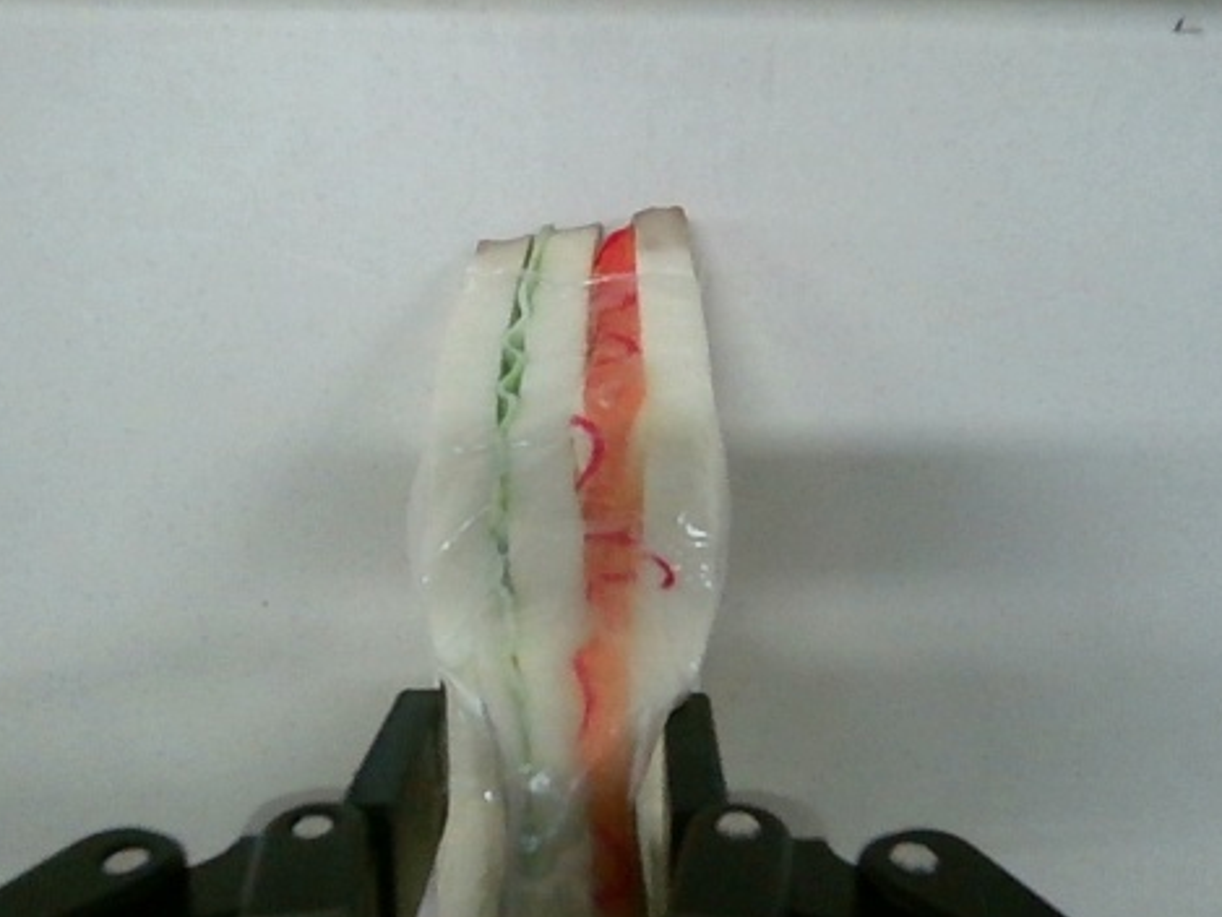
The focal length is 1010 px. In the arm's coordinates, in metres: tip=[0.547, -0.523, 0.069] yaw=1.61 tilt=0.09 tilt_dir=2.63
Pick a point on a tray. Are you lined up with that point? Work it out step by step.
Tray: pixel (1074, 243)
Going straight down, the gripper lands at: (557, 743)
Offset right in the image ≈ 0.114 m
Offset up in the image ≈ 0.085 m
Image right, in the arm's axes = (cos(yaw), sin(yaw)) = (cos(1.61), sin(1.61)) = (-0.039, 0.999)
Image up, in the arm's axes = (-sin(yaw), cos(yaw)) = (-0.999, -0.039)
Move = offset right × image right + offset up × image up = 0.114 × (-0.039, 0.999) + 0.085 × (-0.999, -0.039) = (-0.089, 0.111) m
Target = tip + move = (0.547, -0.523) + (-0.089, 0.111) = (0.458, -0.412) m
Length of the move = √((-0.089)² + 0.111²) = 0.142 m
Lined up (within 0.02 m)? 0.142 ≥ 0.02, so no
